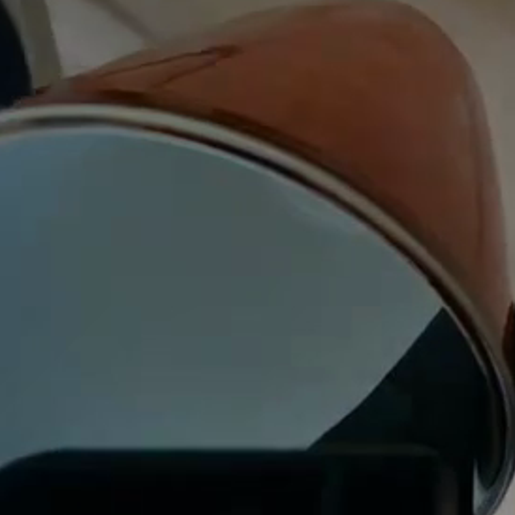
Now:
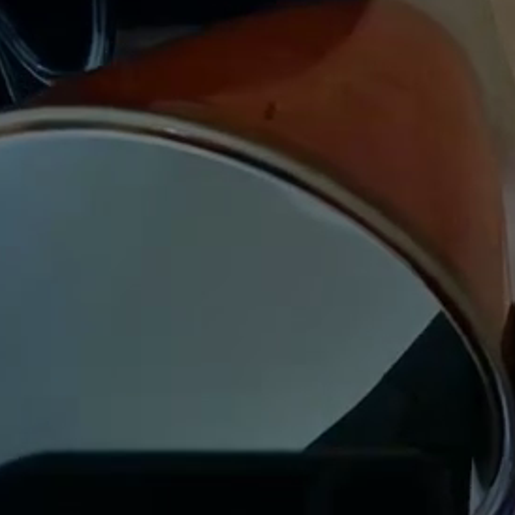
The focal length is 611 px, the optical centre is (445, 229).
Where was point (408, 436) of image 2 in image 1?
on the gripper
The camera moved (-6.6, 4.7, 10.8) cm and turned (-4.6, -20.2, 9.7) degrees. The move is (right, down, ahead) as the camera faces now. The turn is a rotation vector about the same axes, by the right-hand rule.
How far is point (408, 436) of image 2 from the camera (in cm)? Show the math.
In image 1: it moves with the camera, so can't triangulate
Depth ≈ 6.1 cm
